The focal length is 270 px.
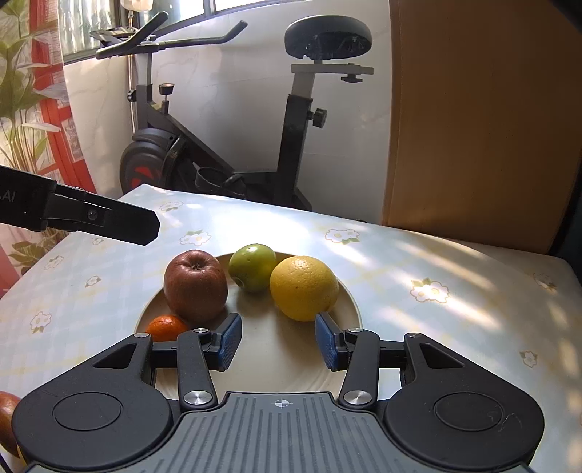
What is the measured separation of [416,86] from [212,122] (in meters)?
0.99

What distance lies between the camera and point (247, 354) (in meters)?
0.22

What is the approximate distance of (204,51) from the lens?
84.5 centimetres

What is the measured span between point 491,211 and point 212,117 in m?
1.08

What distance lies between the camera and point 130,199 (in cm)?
51.9

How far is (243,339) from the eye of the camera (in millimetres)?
230

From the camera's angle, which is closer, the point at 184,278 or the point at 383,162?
the point at 184,278

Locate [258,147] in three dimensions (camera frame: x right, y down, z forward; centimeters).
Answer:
(-8.4, -43.7, 104.8)

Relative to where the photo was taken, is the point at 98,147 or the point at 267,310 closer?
the point at 267,310

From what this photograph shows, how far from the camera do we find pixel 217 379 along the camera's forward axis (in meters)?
0.20

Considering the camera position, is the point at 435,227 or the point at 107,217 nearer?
the point at 107,217

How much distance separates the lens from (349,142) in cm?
89.3

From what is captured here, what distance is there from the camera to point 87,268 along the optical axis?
33.7 centimetres

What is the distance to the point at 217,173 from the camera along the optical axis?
2.247 ft

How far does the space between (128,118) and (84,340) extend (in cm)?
124.2

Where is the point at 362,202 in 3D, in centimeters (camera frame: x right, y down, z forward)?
(32.5, -20.6, 101.3)

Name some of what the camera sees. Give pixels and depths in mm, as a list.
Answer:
- plate [276,352]: 217 mm
- red apple [194,287]: 217 mm
- mandarin [165,328]: 201 mm
- worktop [454,291]: 249 mm
- yellow citrus [302,287]: 213 mm
- green fruit [252,267]: 251 mm

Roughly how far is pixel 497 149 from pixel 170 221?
49.9 centimetres
